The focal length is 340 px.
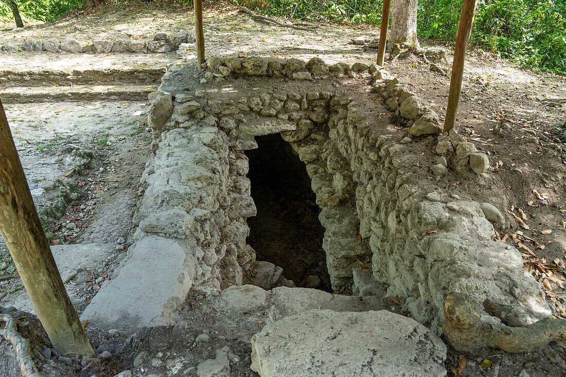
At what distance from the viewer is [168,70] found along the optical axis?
6.22 m

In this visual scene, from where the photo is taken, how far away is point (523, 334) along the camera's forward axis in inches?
72.2

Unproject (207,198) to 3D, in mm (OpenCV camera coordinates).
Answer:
(-807, 105, 3586)

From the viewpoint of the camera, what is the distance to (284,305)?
272cm

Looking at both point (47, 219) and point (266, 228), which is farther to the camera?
point (266, 228)

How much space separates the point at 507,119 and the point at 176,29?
9.14m

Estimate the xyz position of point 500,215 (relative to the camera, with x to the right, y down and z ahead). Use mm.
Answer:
(1804, 226, 2775)

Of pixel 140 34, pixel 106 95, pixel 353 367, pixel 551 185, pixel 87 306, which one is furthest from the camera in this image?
pixel 140 34

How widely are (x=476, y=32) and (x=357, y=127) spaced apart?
549 centimetres

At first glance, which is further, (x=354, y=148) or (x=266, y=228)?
(x=266, y=228)

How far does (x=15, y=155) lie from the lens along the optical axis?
156 centimetres

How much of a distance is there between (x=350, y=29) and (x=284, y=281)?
7.87 metres

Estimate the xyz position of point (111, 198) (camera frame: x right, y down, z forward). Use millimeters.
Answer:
(-2286, 137, 4465)

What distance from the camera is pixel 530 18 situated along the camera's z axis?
7.30 meters

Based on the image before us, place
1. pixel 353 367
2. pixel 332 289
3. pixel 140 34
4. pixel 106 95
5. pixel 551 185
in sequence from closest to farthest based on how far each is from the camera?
pixel 353 367 < pixel 551 185 < pixel 332 289 < pixel 106 95 < pixel 140 34

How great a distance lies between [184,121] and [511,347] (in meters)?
4.36

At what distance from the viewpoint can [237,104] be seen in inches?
199

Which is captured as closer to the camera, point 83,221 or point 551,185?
point 551,185

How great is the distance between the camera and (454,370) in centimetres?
187

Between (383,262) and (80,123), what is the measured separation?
606 centimetres

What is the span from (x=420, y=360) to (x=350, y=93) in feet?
13.7

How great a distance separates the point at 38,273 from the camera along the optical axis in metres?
1.72

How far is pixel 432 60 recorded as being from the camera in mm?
6312
